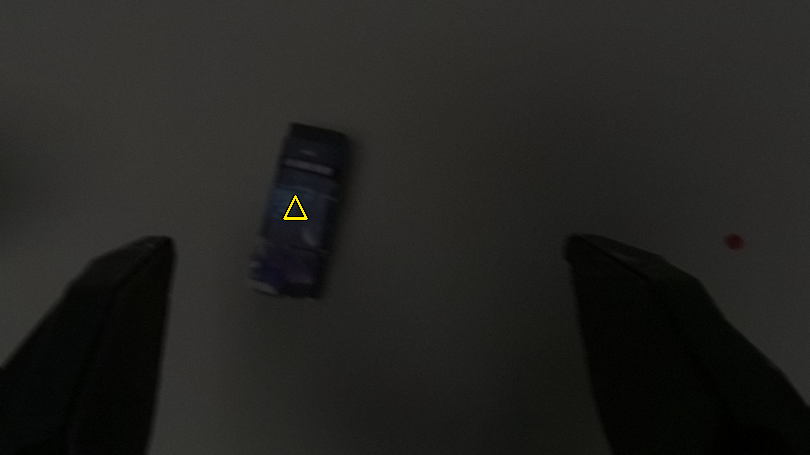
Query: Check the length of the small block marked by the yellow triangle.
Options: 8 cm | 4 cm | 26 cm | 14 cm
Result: 4 cm
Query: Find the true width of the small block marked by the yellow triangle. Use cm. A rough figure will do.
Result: 2 cm
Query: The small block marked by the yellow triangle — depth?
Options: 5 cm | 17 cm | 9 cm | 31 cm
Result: 17 cm
